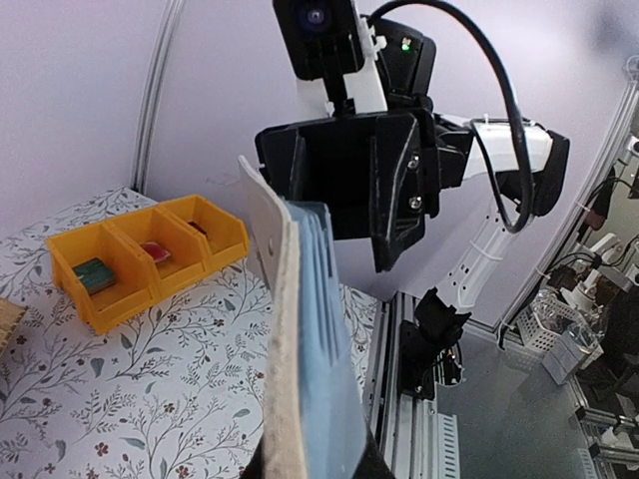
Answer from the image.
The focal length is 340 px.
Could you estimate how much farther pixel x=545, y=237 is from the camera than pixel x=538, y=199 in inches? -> 10.4 in
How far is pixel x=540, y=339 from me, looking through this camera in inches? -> 28.4 in
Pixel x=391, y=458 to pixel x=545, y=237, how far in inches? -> 22.8 in
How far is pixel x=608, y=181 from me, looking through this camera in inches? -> 21.3 in
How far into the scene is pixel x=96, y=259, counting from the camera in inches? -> 19.9 in
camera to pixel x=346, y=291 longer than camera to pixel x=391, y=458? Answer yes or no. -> yes
